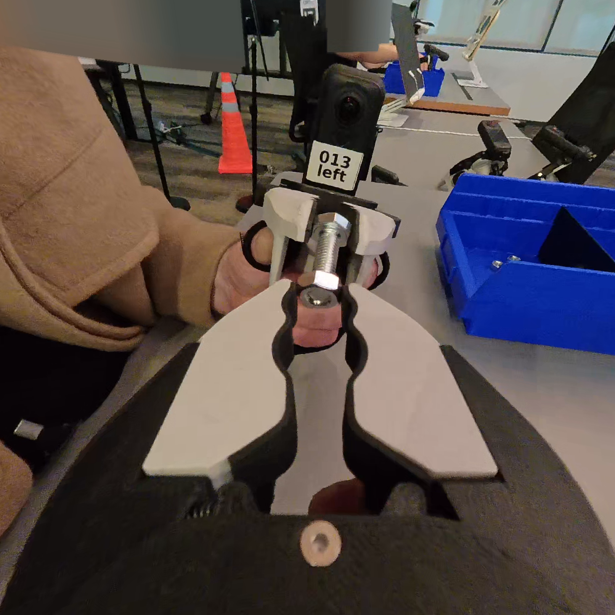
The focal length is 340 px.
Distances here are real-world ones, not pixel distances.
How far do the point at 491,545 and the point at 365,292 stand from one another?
0.080m

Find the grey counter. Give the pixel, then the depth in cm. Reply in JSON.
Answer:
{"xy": [572, 427], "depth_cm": 27.5}

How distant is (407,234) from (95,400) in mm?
440

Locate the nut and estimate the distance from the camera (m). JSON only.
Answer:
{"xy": [325, 279], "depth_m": 0.132}

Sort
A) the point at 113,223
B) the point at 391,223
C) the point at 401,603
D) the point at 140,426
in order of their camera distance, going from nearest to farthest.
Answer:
the point at 401,603 → the point at 140,426 → the point at 391,223 → the point at 113,223

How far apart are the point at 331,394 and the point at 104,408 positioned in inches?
7.25

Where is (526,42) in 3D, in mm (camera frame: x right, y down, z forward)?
(2563, -3099, 3840)

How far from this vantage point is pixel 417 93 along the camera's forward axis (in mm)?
1296

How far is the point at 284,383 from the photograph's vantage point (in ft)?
0.272

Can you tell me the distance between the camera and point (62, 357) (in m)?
0.246

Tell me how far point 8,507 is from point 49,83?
249 mm

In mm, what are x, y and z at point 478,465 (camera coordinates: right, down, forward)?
(33, 30, 64)

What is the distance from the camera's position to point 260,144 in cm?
327.5

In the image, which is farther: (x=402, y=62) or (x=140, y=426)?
(x=402, y=62)

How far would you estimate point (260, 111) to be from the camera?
13.612 feet

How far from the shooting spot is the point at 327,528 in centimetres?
5.2

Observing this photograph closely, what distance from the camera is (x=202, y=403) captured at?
0.256 ft

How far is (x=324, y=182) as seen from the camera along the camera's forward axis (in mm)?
269

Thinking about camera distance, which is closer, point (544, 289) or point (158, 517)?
point (158, 517)
